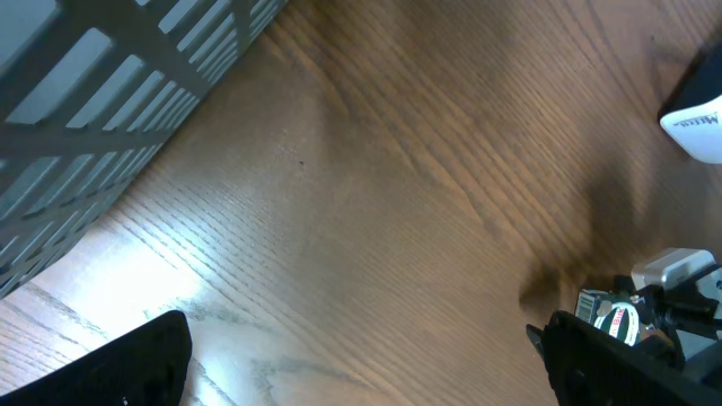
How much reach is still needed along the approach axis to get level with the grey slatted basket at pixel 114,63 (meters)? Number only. 0.047
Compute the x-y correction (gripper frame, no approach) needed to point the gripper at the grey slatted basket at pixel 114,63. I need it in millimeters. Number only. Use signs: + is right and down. [-75, -62]
